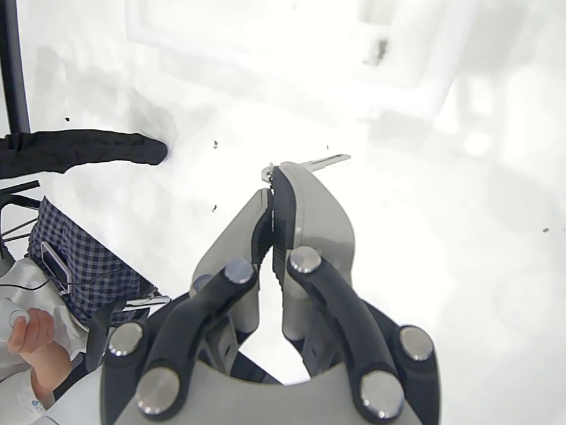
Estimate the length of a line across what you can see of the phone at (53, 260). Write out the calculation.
Physical size ≈ 15.3 cm
Opposite edges: (43, 241), (69, 291)
Apparent size = √((69 - 43)² + (291 - 241)²) = 56 px
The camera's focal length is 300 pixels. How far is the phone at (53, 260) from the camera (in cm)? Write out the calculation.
Depth = focal length · physical size / apparent size = 300 · 15.3 / 56 = 82.0 cm
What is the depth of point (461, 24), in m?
0.167
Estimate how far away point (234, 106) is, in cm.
30.9
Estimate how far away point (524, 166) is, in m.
0.198
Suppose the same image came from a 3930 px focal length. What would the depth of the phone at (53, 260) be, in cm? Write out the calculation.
Depth = focal length · physical size / apparent size = 3930 · 15.3 / 56 = 1073.7 cm
